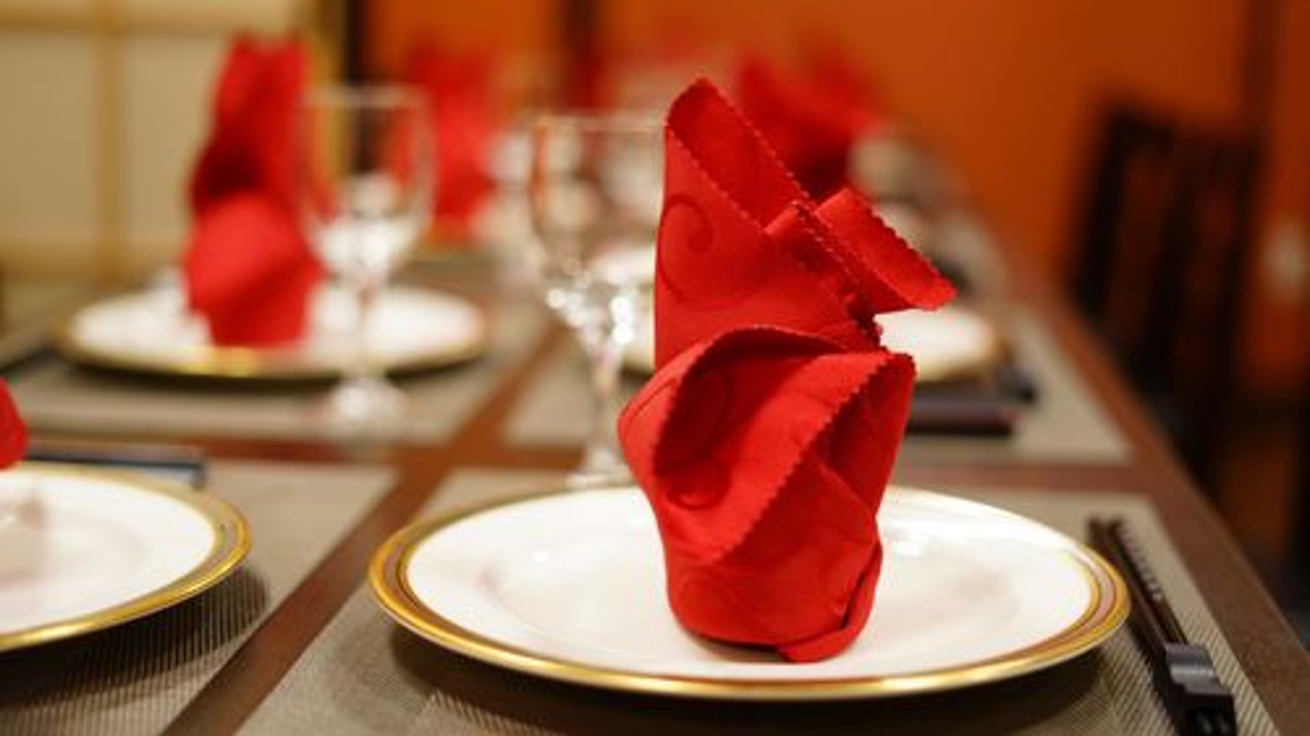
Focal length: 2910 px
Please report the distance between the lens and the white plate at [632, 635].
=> approximately 1127 millimetres
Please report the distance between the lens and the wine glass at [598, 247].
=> approximately 1407 millimetres
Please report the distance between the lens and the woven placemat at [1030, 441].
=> approximately 1536 millimetres
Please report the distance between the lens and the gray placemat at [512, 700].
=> approximately 1083 millimetres
